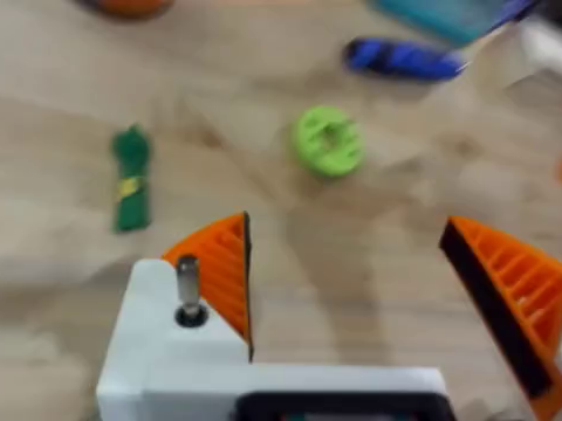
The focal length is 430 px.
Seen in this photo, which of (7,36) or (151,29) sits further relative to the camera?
(151,29)

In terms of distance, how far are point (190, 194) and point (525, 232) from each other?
56.2 centimetres

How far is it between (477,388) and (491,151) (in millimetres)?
369

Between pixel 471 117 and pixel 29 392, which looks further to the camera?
pixel 471 117

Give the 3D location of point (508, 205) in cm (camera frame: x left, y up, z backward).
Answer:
(-35.9, 0.8, -70.9)

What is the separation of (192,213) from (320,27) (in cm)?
33.1

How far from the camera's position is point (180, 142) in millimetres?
432

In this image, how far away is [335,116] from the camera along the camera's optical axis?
1.735 ft

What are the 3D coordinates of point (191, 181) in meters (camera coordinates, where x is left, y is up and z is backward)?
(0.092, 0.029, -0.428)

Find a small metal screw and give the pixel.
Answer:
[187,284]

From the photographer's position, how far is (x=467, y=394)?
22.35 inches

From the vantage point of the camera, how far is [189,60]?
0.461 m

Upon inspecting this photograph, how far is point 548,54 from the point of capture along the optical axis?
793 millimetres

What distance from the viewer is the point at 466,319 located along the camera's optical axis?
596 mm

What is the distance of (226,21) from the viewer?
50.2 centimetres

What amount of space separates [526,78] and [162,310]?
0.828m

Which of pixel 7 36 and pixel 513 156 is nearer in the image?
pixel 7 36

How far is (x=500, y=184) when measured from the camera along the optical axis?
0.712 m

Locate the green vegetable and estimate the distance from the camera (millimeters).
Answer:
(129, 179), 374 millimeters
